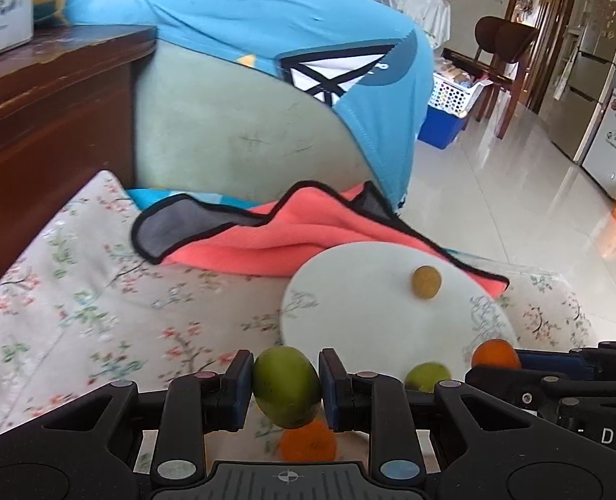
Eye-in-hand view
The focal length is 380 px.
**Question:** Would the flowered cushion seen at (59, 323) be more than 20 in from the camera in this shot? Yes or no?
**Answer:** No

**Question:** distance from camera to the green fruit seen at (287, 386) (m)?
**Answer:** 0.130

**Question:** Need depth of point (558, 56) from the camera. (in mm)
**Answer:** 3299

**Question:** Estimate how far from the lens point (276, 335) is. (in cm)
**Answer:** 27.8

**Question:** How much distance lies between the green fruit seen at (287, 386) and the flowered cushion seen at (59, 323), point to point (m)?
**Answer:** 0.208

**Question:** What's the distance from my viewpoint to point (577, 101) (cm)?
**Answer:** 243.1

